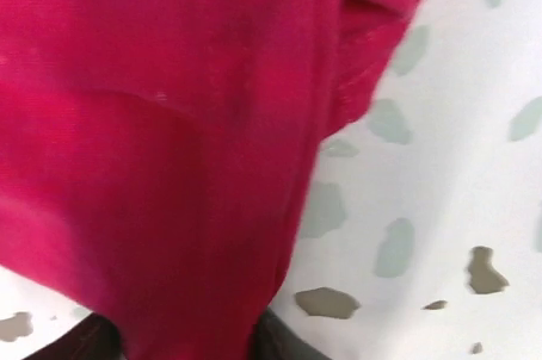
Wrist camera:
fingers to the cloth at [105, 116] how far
7.0 cm
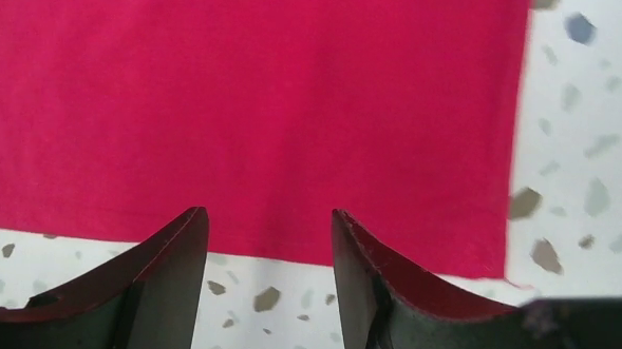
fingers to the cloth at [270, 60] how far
11.2 cm
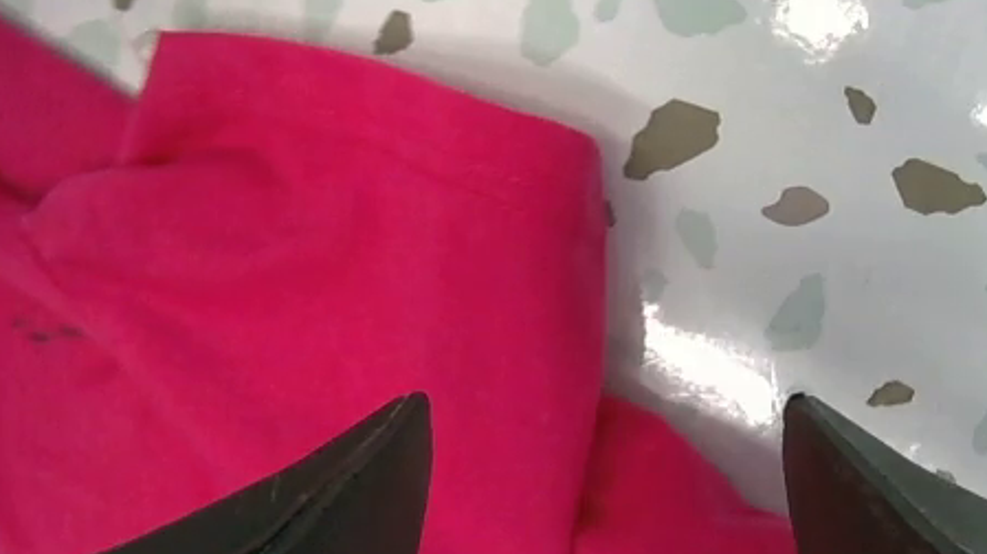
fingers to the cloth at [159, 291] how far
15.0 cm
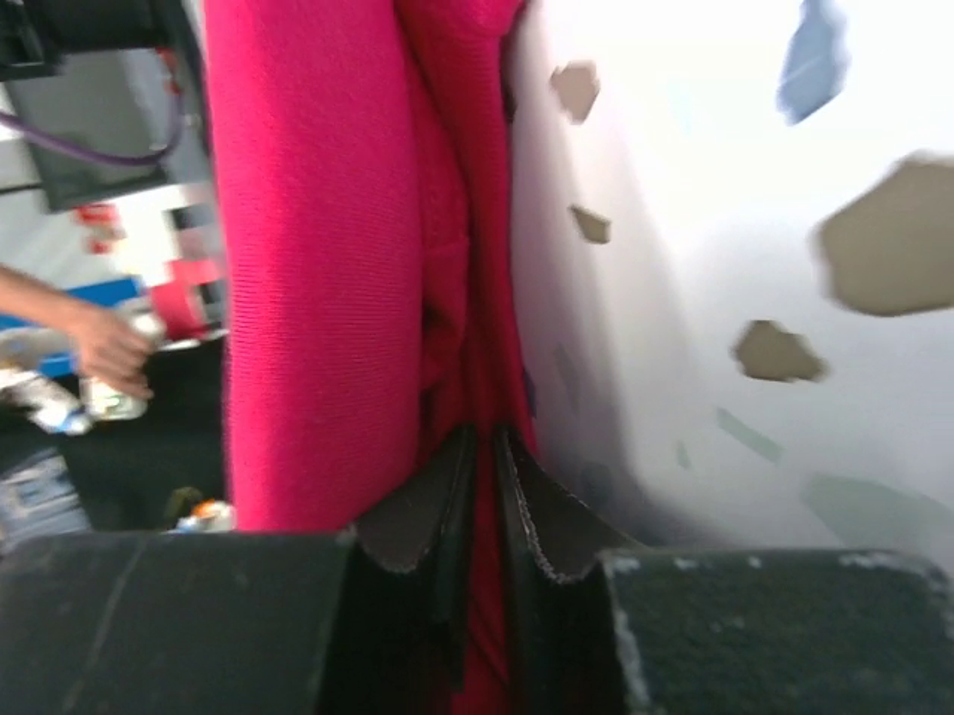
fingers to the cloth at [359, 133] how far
8.1 cm
